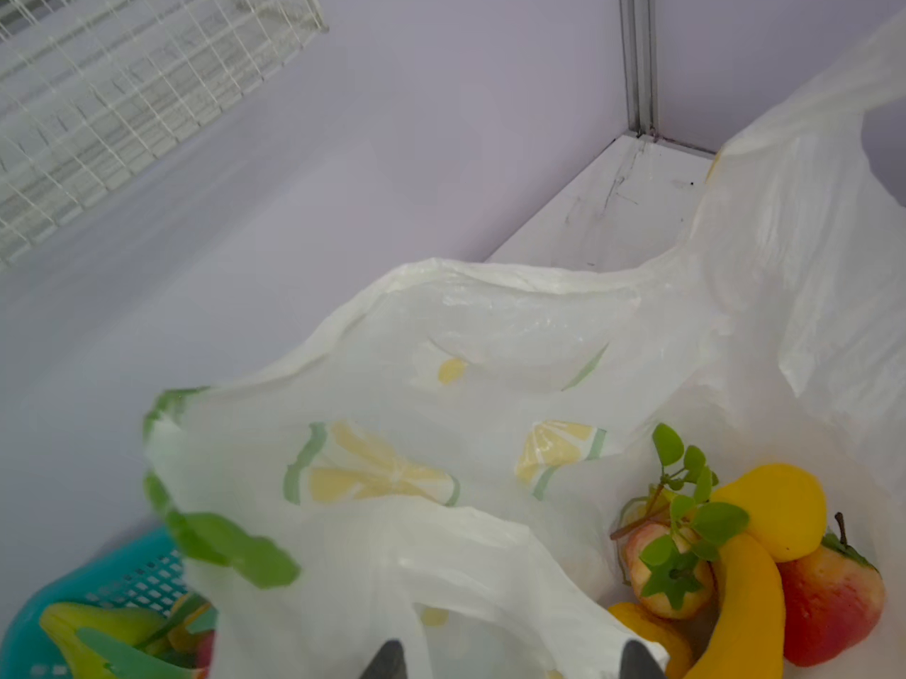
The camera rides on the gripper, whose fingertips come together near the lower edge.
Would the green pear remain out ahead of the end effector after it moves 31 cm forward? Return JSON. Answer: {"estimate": false}
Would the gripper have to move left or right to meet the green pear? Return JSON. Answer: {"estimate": "left"}
